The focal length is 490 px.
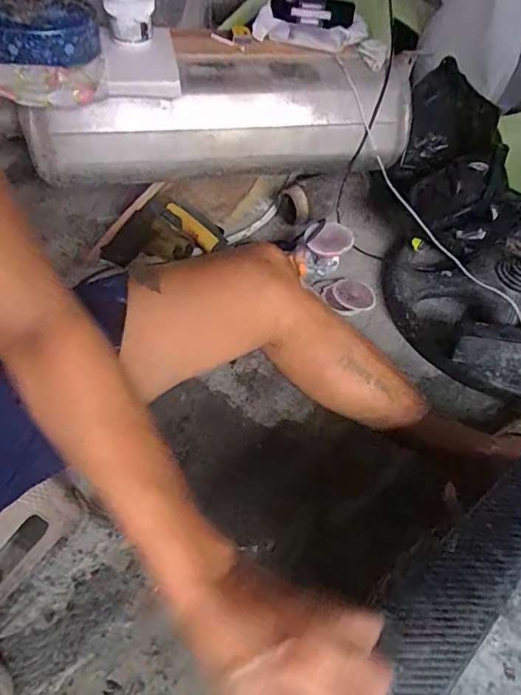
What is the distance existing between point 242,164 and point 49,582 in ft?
2.674

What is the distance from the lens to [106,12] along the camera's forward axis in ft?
2.941

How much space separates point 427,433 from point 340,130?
2.056ft

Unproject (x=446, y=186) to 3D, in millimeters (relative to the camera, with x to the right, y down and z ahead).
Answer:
(389, -337, 1022)

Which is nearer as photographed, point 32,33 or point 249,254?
point 249,254

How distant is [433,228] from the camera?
3.444 feet

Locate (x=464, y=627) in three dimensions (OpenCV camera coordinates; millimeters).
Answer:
(166, 228, 398)

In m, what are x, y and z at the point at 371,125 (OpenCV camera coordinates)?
(0.227, -0.453, 1.000)

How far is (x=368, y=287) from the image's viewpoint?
1041 millimetres

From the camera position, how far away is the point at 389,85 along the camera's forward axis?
1.037 meters

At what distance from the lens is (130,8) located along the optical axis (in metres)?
0.880

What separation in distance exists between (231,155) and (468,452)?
27.86 inches

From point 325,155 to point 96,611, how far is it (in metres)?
0.895

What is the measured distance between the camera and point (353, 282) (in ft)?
3.483

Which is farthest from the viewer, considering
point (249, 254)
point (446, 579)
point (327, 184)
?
point (327, 184)

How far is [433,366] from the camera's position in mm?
908

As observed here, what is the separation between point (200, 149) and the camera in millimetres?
969

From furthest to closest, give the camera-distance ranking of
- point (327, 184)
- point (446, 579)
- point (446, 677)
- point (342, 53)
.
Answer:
point (327, 184), point (342, 53), point (446, 579), point (446, 677)

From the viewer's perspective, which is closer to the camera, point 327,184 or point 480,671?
point 480,671

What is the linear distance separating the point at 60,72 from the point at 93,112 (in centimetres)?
8.8

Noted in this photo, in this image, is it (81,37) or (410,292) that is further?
(410,292)

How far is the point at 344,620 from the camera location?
34.0 cm

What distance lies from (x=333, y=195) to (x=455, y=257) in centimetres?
29.8
